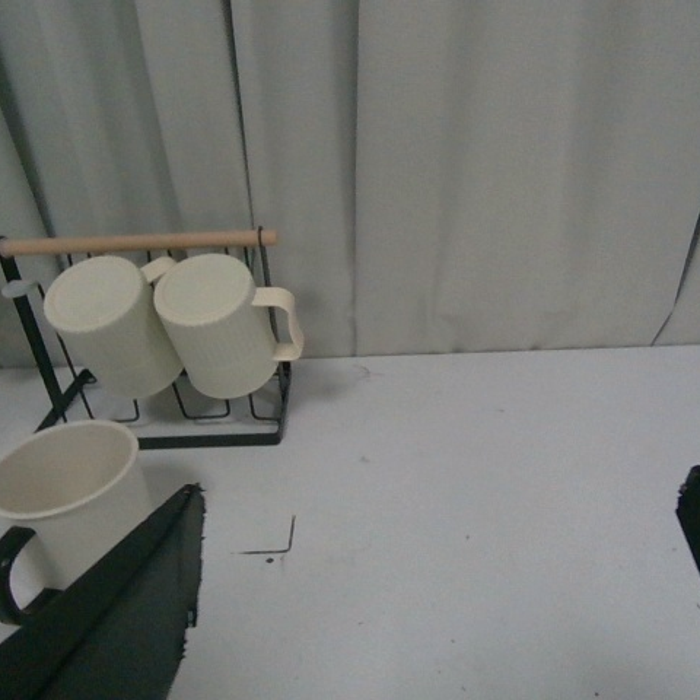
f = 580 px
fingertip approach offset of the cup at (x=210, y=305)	0.31 m.
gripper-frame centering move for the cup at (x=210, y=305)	Left by 0.13 m; down by 0.11 m.
